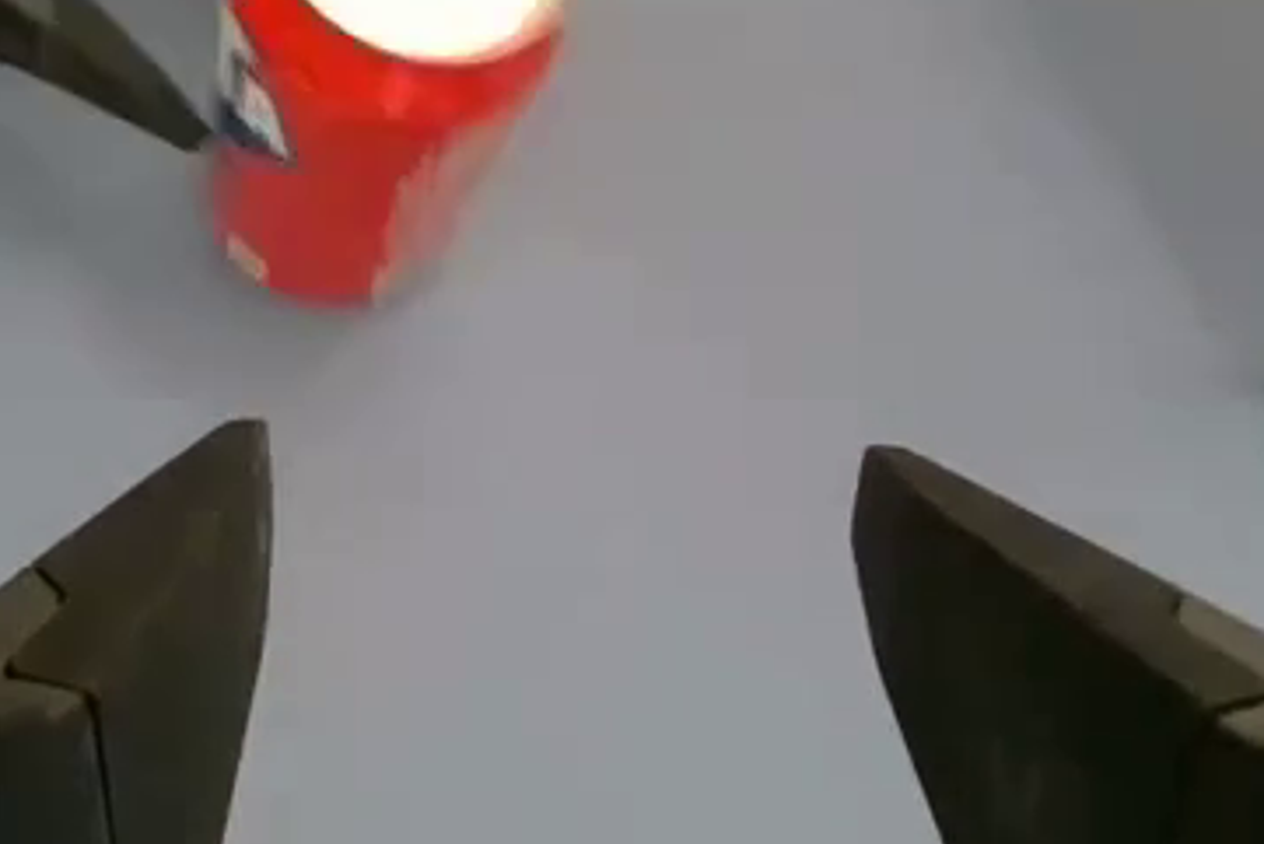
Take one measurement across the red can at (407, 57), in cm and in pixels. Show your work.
Physical span ~ 5.5 cm
Edges: (224, 19), (536, 85)
Span in the image = sqrt((536 - 224)**2 + (85 - 19)**2) = 319 px
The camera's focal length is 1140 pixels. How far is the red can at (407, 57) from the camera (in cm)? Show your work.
Distance = focal length * physical span / span in the image = 1140 * 5.5 / 319 = 19.7 cm
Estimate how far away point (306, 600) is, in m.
0.269
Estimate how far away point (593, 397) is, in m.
0.308
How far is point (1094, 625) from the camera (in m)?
0.073
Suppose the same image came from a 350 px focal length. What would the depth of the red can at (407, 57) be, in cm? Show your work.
Distance = focal length * physical span / span in the image = 350 * 5.5 / 319 = 6.0 cm
